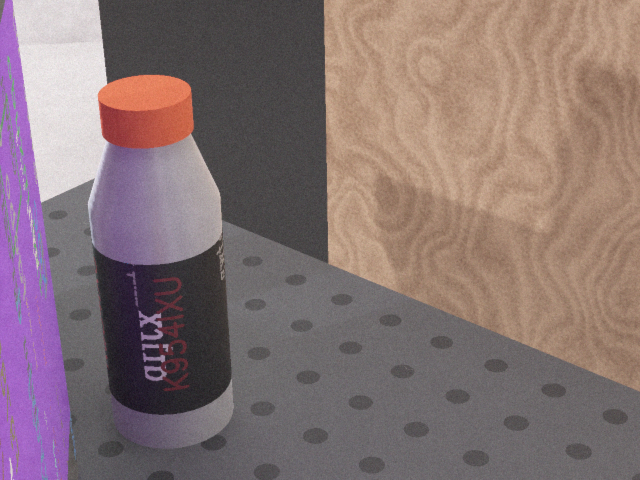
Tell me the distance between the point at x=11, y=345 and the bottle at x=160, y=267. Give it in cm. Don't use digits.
Thirteen centimetres
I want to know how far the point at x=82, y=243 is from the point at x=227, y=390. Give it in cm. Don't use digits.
Sixteen centimetres
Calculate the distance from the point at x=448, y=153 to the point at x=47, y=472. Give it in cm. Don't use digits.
Forty-four centimetres
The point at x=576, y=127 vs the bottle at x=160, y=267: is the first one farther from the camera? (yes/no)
Yes
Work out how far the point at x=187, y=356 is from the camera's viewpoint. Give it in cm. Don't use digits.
Forty-four centimetres
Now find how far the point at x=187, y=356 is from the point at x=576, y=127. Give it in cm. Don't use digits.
Thirty-two centimetres
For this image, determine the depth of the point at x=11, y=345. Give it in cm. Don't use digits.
Twenty-nine centimetres
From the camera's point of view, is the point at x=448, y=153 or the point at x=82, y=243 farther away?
The point at x=448, y=153
